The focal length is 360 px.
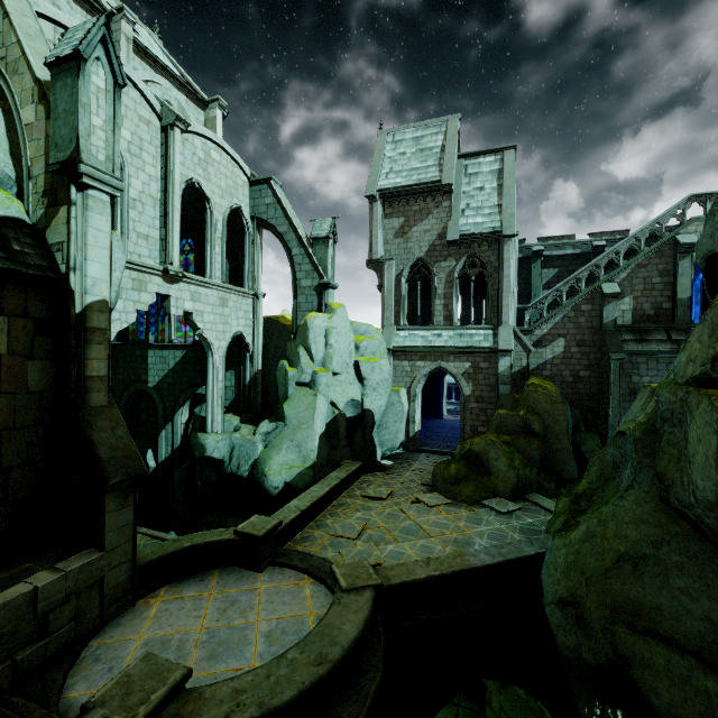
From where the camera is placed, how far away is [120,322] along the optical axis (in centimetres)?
1315

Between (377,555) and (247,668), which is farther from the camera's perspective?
(377,555)

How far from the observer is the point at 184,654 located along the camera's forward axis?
270 inches

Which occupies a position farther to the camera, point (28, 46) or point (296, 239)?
point (296, 239)

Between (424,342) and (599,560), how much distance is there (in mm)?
15407

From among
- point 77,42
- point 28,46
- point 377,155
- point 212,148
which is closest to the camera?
point 77,42

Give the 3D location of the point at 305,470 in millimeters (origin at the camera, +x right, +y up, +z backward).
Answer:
(-2307, -4832, -15539)

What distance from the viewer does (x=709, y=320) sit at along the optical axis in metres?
5.74

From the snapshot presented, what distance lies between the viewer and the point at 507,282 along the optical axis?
2027cm

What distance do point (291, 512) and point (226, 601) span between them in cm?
331

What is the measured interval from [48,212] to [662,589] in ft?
46.3

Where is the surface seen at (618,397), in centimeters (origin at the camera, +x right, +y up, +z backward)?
(1301, -194, -1798)

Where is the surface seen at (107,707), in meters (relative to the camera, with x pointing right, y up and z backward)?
(-3.26, -4.51, -4.65)

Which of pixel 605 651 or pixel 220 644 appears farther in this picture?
pixel 220 644

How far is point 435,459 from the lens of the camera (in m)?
20.1

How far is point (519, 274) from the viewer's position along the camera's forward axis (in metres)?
23.3

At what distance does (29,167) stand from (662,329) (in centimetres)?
2531

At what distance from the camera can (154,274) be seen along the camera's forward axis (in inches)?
567

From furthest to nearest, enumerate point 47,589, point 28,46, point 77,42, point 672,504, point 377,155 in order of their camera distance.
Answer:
point 377,155 → point 28,46 → point 77,42 → point 47,589 → point 672,504

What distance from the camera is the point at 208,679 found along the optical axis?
6.35 m

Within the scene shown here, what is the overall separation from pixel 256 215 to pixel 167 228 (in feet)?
20.8

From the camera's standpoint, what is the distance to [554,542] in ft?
26.8

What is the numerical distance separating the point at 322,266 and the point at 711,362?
16075 millimetres
